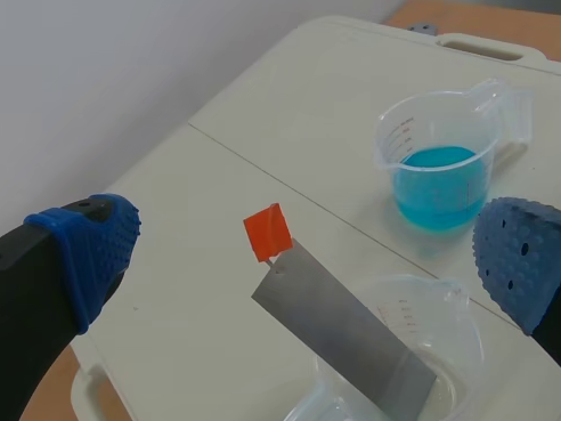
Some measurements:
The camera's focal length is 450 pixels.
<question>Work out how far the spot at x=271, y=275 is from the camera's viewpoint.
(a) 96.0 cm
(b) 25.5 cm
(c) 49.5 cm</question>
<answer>b</answer>
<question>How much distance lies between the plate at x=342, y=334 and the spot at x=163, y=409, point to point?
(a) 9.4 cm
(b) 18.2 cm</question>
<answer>b</answer>
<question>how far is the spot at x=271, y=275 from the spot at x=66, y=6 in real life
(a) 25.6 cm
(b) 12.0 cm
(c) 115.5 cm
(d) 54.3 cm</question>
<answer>d</answer>
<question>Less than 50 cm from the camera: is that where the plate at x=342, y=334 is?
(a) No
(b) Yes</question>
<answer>b</answer>
